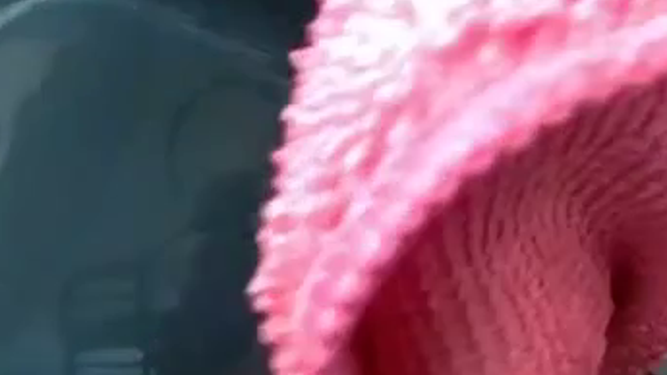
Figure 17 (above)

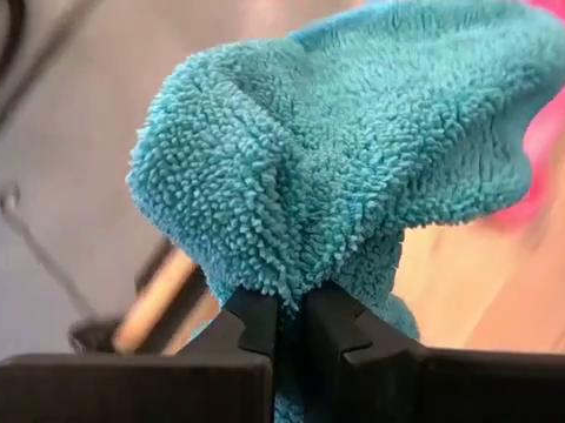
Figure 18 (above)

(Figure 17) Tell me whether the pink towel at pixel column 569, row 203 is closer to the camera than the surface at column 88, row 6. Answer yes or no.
yes
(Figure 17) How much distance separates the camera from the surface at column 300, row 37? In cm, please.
16.5 cm
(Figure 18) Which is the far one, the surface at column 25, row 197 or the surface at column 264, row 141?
the surface at column 25, row 197
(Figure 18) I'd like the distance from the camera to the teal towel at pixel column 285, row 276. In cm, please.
8.6 cm
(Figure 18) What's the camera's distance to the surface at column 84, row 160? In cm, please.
135.2 cm
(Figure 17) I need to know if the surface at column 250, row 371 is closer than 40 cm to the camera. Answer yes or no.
yes
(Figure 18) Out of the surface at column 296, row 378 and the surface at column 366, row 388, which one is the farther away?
the surface at column 296, row 378
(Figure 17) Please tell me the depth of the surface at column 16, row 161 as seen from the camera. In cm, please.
15.9 cm
